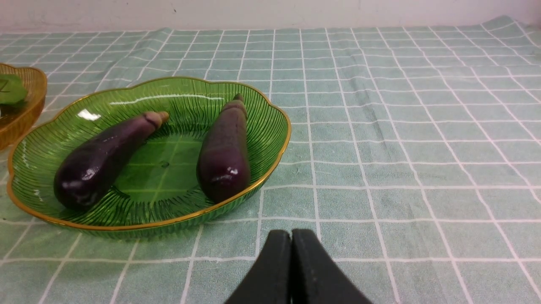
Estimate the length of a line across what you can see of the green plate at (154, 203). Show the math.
Actual span ≈ 23.6 cm
Edge pixels: (7, 190), (290, 128)
Apparent span = √((290 − 7)² + (190 − 128)²) = 290 px
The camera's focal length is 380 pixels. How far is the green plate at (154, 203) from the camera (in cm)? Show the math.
Distance = focal length × actual span / apparent span = 380 × 23.6 / 290 = 30.9 cm
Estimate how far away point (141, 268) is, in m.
0.280
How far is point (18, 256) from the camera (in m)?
0.291
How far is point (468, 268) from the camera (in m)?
0.275
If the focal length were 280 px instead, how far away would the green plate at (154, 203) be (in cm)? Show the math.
Distance = focal length × actual span / apparent span = 280 × 23.6 / 290 = 22.8 cm
